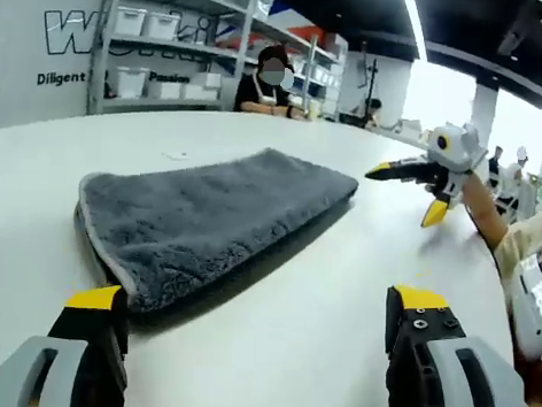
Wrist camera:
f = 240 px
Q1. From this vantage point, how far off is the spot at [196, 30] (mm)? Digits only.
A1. 2331

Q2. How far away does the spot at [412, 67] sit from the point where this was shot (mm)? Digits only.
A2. 4479

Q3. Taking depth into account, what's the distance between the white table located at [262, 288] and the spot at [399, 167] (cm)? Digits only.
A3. 31

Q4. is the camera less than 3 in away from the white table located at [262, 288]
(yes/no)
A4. No.

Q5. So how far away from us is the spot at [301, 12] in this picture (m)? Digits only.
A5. 3.47

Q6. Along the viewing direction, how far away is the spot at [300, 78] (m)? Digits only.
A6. 3.53

